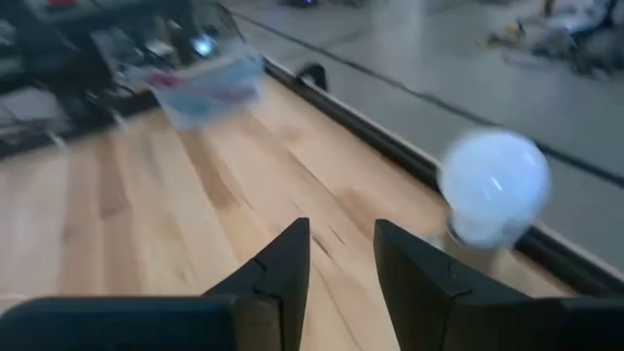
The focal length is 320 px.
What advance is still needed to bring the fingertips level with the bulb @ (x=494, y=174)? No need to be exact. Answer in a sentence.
Looking down the gripper's axis, the fingertips are behind the bulb @ (x=494, y=174) by 7 cm.
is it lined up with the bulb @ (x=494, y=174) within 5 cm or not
No.
